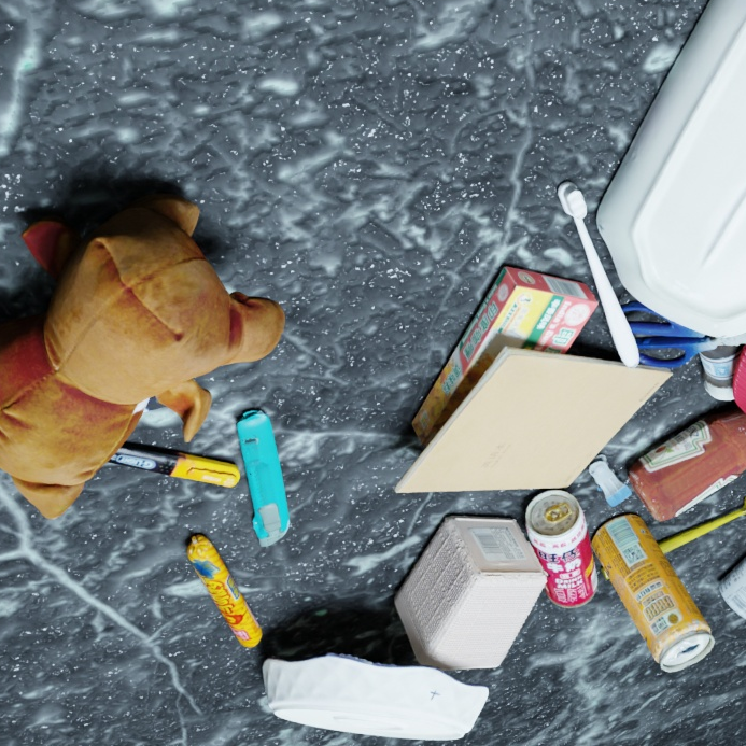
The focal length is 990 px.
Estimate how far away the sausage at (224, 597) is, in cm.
80.5
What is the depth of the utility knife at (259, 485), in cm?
74.2
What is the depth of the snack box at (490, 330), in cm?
74.1
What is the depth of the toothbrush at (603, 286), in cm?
71.7
